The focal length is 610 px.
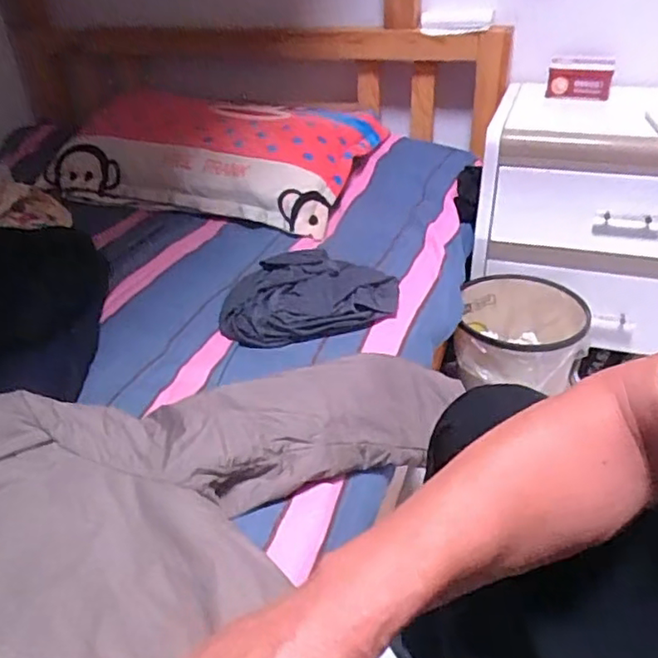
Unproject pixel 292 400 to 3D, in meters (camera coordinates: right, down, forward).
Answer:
(-0.042, 0.081, 0.685)

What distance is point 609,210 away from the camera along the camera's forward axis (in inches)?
41.14

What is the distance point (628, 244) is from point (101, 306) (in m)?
0.90

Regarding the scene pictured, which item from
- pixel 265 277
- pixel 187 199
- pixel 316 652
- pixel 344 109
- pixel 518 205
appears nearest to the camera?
pixel 316 652

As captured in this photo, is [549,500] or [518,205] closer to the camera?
[549,500]

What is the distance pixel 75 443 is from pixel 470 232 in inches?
34.94

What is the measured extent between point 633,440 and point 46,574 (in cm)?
44.2

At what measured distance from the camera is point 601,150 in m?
1.02

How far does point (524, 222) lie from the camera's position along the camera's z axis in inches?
43.41

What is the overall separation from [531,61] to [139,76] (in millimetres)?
883

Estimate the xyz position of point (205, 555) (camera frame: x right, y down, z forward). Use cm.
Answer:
(-10.3, 18.9, 50.5)

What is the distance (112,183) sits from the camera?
1.28 meters

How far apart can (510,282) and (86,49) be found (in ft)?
3.42

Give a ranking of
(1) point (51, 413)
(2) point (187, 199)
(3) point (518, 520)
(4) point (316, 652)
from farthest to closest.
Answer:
(2) point (187, 199) → (1) point (51, 413) → (3) point (518, 520) → (4) point (316, 652)

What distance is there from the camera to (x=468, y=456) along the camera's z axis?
388 mm

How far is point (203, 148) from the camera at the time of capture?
1.21 metres

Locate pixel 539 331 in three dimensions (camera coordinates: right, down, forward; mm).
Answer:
(403, 4, 1162)

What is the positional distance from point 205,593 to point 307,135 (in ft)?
3.13

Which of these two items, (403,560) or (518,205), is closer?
(403,560)

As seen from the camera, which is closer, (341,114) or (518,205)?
(518,205)

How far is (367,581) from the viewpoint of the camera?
332 millimetres

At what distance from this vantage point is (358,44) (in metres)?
1.29

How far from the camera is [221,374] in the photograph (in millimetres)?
831
